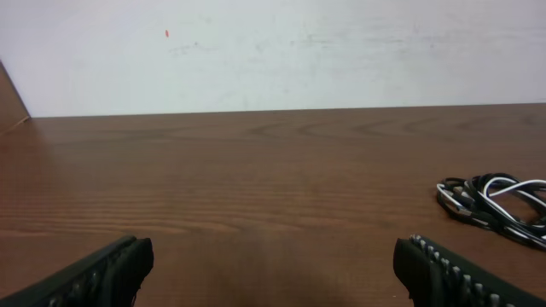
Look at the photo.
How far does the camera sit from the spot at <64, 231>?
320 mm or so.

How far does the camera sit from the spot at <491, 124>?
522 mm or so.

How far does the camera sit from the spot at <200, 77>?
559 mm or so.

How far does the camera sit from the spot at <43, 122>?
582 mm or so.

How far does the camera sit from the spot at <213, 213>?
341 mm or so.

